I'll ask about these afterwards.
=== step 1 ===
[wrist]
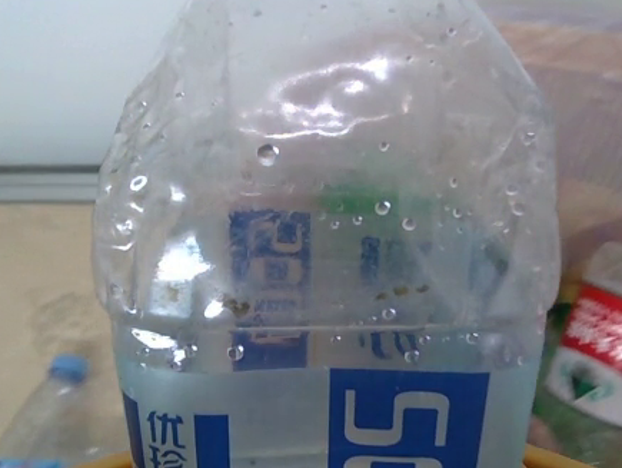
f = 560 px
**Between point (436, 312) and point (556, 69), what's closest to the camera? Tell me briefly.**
Point (436, 312).

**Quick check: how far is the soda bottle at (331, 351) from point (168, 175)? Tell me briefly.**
Close to 2.9 centimeters.

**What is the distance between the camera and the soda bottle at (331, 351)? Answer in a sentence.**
I'd estimate 5.9 centimeters.

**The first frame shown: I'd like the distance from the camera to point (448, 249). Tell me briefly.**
Maybe 6.3 centimeters.

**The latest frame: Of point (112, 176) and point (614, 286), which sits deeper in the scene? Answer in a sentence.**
Point (614, 286) sits farther back.

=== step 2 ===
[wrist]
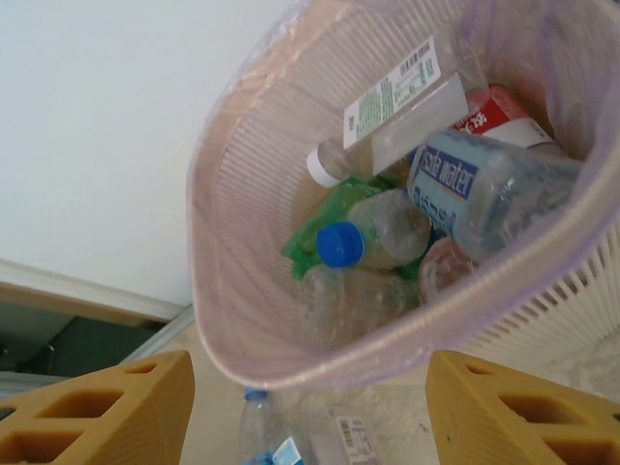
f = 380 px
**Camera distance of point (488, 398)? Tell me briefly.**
6.7 centimeters.

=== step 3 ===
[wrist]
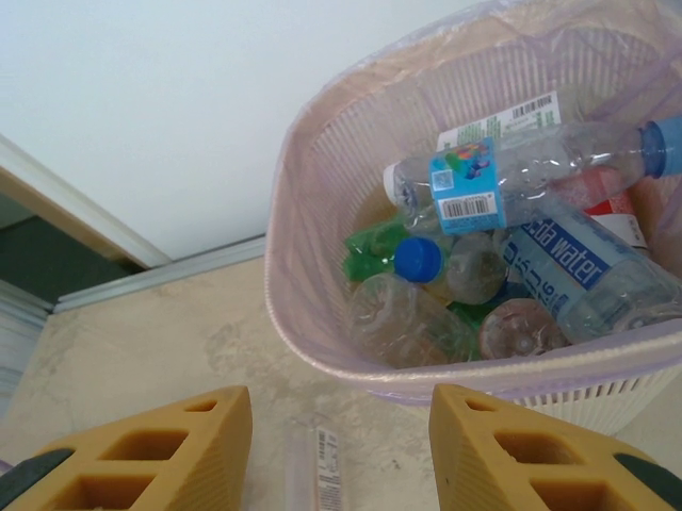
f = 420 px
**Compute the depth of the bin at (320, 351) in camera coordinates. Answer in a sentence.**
Its depth is about 21.6 centimeters.

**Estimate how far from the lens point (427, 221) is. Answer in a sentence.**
Point (427, 221) sits about 27.1 centimeters away.

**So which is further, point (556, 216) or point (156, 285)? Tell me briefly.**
point (156, 285)

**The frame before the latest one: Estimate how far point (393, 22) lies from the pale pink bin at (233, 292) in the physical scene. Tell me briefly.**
Just about 22.5 centimeters.

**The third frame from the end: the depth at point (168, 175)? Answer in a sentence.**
I'd estimate 6.9 centimeters.

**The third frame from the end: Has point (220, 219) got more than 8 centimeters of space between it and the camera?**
no

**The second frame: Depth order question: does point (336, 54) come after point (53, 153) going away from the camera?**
no

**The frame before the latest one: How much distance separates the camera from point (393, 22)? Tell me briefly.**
About 27.4 centimeters.

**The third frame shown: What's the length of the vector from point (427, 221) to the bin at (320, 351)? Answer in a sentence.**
It comes to 11.2 centimeters.

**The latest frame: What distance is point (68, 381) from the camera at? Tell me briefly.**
Depth: 74.1 centimeters.

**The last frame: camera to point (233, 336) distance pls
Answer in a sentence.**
I'd say 63.5 centimeters.

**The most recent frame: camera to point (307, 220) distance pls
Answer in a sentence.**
Point (307, 220) sits about 30.5 centimeters away.

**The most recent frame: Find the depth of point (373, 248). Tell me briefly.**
Somewhere near 31.9 centimeters.

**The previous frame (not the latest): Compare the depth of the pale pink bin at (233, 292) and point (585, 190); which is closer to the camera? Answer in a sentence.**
Point (585, 190) is nearer.

